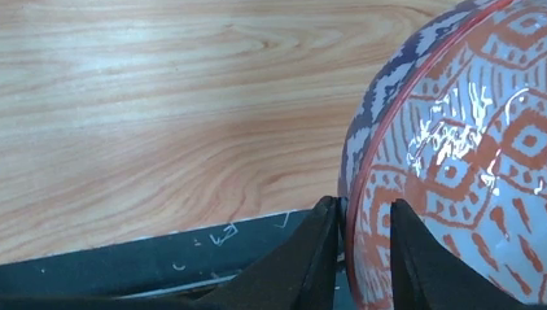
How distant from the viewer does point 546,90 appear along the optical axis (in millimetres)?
159

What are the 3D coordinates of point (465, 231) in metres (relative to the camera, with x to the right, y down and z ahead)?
(0.059, 0.023, 0.165)

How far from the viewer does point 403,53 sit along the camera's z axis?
13.7 centimetres

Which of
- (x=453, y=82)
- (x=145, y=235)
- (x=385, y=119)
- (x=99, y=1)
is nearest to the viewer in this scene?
(x=385, y=119)

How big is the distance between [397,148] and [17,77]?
171mm

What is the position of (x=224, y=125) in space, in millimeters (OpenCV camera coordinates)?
(-21, -14, 261)

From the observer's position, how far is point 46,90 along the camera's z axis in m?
0.250

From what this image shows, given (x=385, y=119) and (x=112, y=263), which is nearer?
(x=385, y=119)

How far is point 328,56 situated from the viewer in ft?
0.857

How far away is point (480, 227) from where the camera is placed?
16.6cm

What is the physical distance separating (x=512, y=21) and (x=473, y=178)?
0.160 ft

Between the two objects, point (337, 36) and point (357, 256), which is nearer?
point (357, 256)

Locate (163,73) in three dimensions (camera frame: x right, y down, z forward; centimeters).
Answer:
(-4.6, -3.6, 25.4)

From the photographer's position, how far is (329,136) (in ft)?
0.880

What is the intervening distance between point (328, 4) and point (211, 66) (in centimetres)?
6.0

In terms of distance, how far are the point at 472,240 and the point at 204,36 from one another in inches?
5.84

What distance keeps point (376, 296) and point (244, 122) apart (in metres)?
0.141

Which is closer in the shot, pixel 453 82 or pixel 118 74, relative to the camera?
pixel 453 82

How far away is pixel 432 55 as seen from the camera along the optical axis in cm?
12.6

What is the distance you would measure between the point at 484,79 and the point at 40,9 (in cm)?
18.2

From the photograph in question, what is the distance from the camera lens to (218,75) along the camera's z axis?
10.11 inches

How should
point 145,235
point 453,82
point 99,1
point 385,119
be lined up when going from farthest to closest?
point 145,235 → point 99,1 → point 453,82 → point 385,119

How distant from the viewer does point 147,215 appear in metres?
0.265
